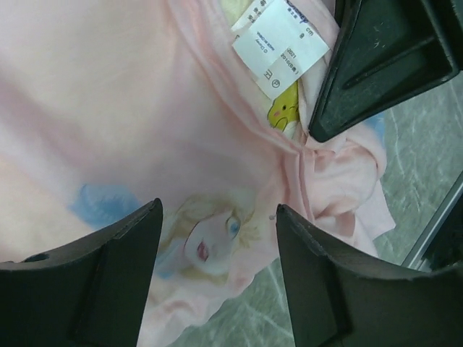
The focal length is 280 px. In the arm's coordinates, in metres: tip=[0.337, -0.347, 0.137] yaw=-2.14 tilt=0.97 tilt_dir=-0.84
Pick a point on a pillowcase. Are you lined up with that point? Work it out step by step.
Pillowcase: at (109, 108)
Where the gripper would land if lowered straight down: (203, 204)
Error right in the picture ≈ -0.057 m
Error up in the picture ≈ 0.057 m
Picture right, in the arm's axes = (cos(yaw), sin(yaw)) = (cos(-2.14), sin(-2.14)) = (-0.539, -0.842)
Picture up, in the arm's axes = (-sin(yaw), cos(yaw)) = (0.842, -0.539)
Move = error right · picture right + error up · picture up = -0.057 · (-0.539, -0.842) + 0.057 · (0.842, -0.539) = (0.079, 0.017) m
Target = tip + move = (0.337, -0.347) + (0.079, 0.017) = (0.416, -0.330) m
Length of the move = √(0.079² + 0.017²) = 0.081 m
Lined up (within 0.02 m)? 0.081 ≥ 0.02, so no
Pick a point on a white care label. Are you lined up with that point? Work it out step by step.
White care label: at (278, 43)
Where the gripper would land if lowered straight down: (203, 204)
Error right in the picture ≈ 0.034 m
Error up in the picture ≈ 0.094 m
Picture right, in the arm's axes = (cos(yaw), sin(yaw)) = (cos(-2.14), sin(-2.14)) = (-0.539, -0.842)
Picture up, in the arm's axes = (-sin(yaw), cos(yaw)) = (0.842, -0.539)
Move = error right · picture right + error up · picture up = 0.034 · (-0.539, -0.842) + 0.094 · (0.842, -0.539) = (0.061, -0.079) m
Target = tip + move = (0.337, -0.347) + (0.061, -0.079) = (0.398, -0.426) m
Length of the move = √(0.061² + (-0.079)²) = 0.100 m
Lined up (within 0.02 m)? 0.100 ≥ 0.02, so no
